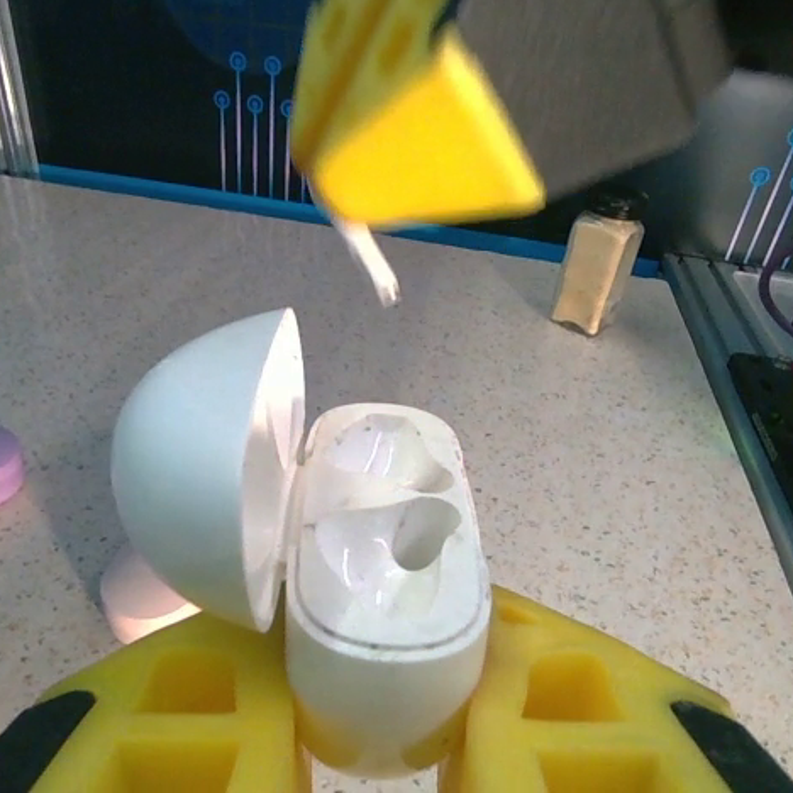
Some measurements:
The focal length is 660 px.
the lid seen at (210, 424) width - 1.9cm
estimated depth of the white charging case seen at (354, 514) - 6.9cm
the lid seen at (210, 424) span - 2.7cm
